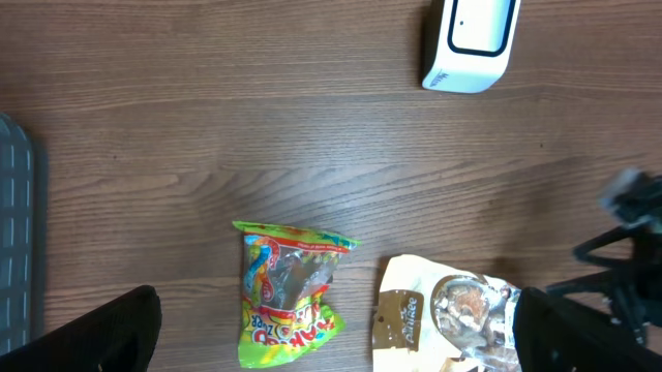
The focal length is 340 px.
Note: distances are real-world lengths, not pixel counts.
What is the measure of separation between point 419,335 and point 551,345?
1.148 feet

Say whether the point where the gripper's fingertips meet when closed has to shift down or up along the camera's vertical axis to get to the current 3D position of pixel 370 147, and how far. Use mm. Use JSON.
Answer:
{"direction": "up", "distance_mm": 85}

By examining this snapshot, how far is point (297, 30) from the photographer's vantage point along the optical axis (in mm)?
426

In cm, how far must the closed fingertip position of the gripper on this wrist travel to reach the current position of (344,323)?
34.2

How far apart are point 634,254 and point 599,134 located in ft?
0.855

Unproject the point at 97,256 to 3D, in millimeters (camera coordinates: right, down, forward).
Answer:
(-269, 80, 381)

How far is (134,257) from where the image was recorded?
0.386 meters

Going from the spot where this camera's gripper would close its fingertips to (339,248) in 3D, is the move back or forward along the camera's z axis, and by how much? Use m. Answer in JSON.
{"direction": "forward", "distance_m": 0.292}

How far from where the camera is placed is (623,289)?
10.56 inches

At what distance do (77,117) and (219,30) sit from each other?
0.644ft

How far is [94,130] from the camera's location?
1.277 feet

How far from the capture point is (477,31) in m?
0.378

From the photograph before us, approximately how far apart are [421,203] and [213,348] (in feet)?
1.009

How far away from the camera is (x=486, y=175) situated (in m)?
0.446

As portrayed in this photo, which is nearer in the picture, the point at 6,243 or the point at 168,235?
the point at 6,243

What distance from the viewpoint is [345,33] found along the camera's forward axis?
1.423 feet

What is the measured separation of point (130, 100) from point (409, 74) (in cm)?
34.6

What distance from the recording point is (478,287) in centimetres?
40.3

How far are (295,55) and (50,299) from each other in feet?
1.316

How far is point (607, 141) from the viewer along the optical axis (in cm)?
47.2

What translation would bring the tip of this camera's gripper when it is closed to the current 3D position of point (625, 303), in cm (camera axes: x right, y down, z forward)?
(23.7, 6.0, 17.3)

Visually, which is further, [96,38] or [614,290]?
[96,38]

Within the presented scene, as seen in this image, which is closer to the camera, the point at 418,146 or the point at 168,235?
the point at 168,235

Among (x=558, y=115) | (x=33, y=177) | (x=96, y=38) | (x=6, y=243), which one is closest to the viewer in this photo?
(x=6, y=243)

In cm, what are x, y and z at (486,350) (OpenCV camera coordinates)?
(18.2, 19.4, 39.4)

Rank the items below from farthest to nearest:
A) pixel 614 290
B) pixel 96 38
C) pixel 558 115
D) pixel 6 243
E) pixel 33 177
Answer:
pixel 558 115 > pixel 96 38 > pixel 33 177 > pixel 6 243 > pixel 614 290

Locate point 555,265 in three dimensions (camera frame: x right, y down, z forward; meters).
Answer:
(0.302, 0.105, 0.451)
